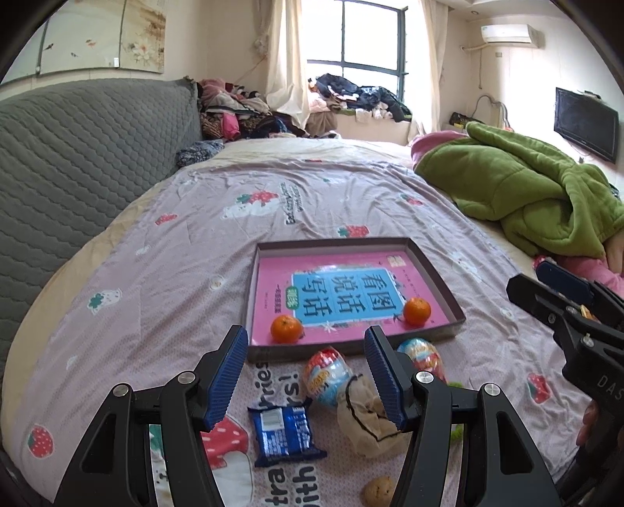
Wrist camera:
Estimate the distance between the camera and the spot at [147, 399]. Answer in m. 0.062 meters
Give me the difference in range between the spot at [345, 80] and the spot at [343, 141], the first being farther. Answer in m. 0.959 meters
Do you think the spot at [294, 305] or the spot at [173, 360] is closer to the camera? The spot at [173, 360]
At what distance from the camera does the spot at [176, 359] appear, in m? 0.266 meters
